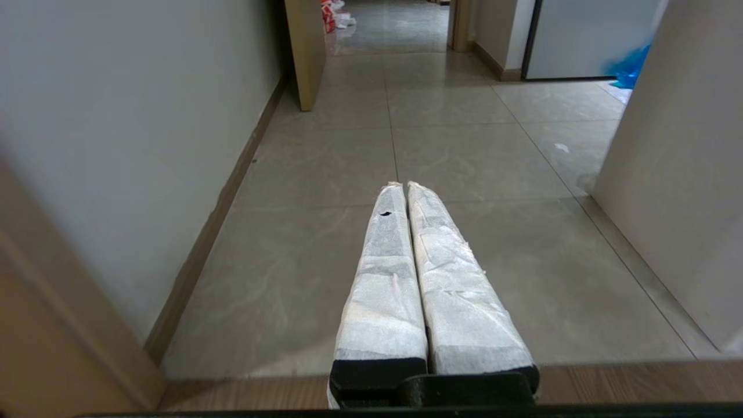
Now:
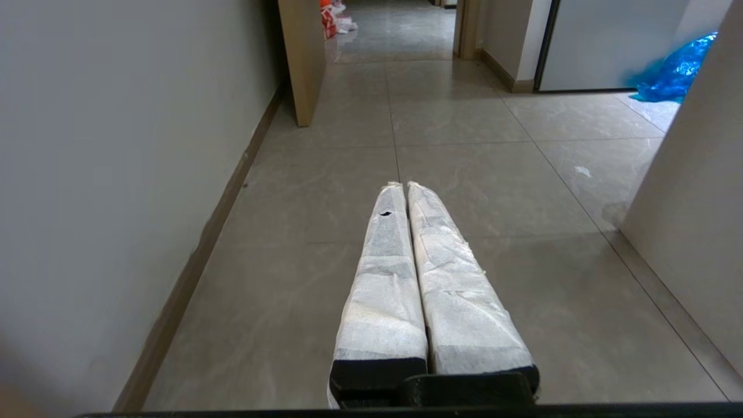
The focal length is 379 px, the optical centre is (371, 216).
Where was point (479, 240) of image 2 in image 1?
[465, 204]
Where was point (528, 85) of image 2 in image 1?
[516, 73]
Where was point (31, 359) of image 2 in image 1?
[97, 269]
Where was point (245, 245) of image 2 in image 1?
[256, 209]
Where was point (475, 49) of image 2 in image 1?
[468, 42]
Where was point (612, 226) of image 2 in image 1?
[584, 192]
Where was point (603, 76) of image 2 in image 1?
[586, 65]
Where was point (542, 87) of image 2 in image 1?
[528, 76]
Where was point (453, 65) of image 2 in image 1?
[447, 57]
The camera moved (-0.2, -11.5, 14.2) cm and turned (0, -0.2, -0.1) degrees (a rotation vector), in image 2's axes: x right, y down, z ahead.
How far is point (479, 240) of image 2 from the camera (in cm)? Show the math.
In image 1: (465, 204)
Lens distortion: small
Corrected for the turn = (465, 204) rotated by (0, 0.2, 0.1) degrees = (466, 204)
Parallax in y = 204 - 240 = -36 px
Pixels from centre = 204 - 216 = -12 px
Depth = (focal length · move down - pixels from centre · move ahead) / parallax = (379 · (-11.5) - (-12) · 14.2) / (-36) = (-4358.5 - (-170.4)) / (-36) = -4188.1 / (-36) = 116.3 cm
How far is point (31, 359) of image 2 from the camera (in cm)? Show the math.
In image 1: (97, 269)
Lens distortion: small
Corrected for the turn = (97, 269) rotated by (0, 0.2, 0.1) degrees = (99, 268)
Parallax in y = 268 - 359 = -91 px
Pixels from centre = 268 - 216 = 52 px
Depth = (focal length · move down - pixels from centre · move ahead) / parallax = (379 · (-11.5) - 52 · 14.2) / (-91) = (-4358.5 - 738.4) / (-91) = -5096.9 / (-91) = 56.0 cm
